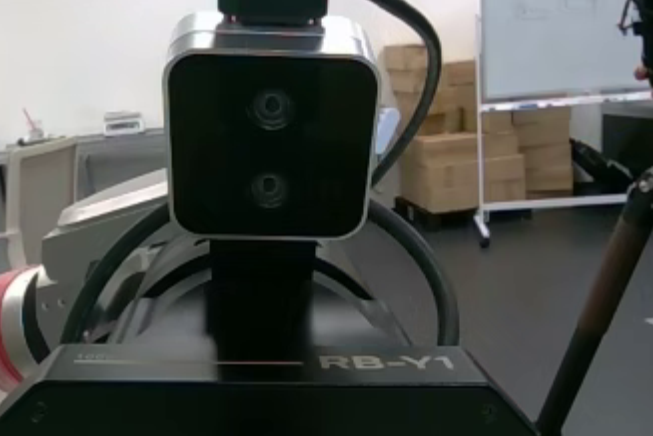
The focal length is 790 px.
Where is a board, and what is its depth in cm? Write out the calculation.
Location: (542, 13)
Edges: (482, 18), (622, 9)
Span in pixels = √((622 - 482)² + (18 - 9)²) = 140 px
Real span ≈ 77.6 cm
Depth = focal length · real span / span in pixels = 790 · 77.6 / 140 = 437.9 cm
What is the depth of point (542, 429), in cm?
121.8
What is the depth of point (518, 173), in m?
4.943
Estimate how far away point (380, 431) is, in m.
0.156
